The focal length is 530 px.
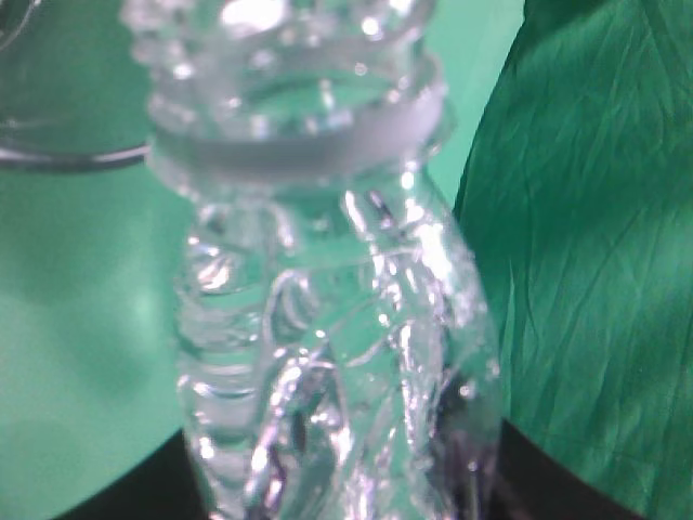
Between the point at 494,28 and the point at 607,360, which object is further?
the point at 494,28

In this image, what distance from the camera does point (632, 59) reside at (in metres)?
0.429

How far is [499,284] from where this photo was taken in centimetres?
39.4

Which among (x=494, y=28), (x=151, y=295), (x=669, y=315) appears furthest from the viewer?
(x=494, y=28)

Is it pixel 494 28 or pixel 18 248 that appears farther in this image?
pixel 494 28

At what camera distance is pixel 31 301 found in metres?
0.153

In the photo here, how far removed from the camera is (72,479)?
0.172m

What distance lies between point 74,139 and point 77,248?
33 millimetres

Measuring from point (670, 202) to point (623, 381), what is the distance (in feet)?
0.433

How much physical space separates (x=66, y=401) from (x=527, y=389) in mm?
295

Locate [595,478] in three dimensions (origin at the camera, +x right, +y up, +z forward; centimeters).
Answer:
(15.6, -15.1, 34.0)

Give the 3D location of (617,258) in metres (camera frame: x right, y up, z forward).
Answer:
(0.187, -0.012, 0.372)

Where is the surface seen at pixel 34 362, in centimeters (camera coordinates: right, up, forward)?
(-9.2, -3.5, 15.6)

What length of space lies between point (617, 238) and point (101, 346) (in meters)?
0.338

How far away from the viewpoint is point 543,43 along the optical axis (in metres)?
0.451

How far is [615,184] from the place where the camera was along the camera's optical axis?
39.2 cm

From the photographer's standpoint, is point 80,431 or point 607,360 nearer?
point 80,431

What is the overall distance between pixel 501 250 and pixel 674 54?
0.212 metres

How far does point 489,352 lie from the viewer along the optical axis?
37.7cm

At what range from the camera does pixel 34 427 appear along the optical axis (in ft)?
0.520

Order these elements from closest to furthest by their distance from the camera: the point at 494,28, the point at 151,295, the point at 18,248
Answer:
the point at 18,248 → the point at 151,295 → the point at 494,28

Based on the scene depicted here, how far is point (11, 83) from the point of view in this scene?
14.2cm
